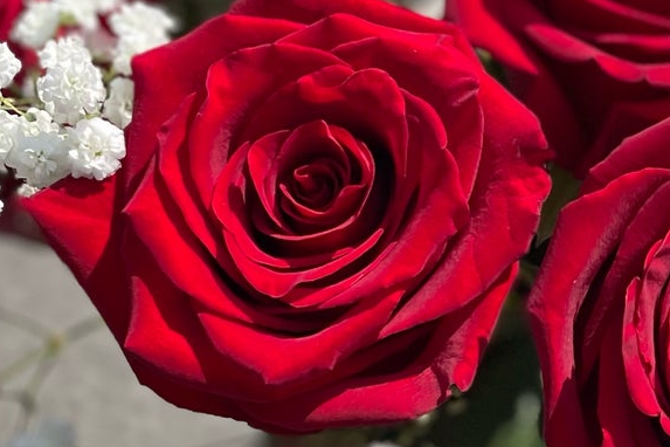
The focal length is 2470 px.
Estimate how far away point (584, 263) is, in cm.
47.3
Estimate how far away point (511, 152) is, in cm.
47.9
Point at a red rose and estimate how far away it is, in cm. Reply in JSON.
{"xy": [308, 211], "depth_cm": 48.1}
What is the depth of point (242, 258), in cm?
47.1
